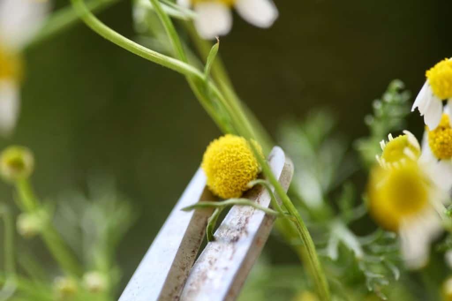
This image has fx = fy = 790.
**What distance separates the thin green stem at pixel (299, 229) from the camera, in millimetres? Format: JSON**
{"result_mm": 110}

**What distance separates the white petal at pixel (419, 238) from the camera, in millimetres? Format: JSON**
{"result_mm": 100}

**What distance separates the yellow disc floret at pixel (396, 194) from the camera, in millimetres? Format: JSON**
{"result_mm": 99}

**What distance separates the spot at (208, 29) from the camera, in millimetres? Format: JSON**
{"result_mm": 119}

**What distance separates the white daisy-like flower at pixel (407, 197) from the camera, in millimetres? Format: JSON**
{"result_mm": 99}

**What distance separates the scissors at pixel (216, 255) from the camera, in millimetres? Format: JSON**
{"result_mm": 110}

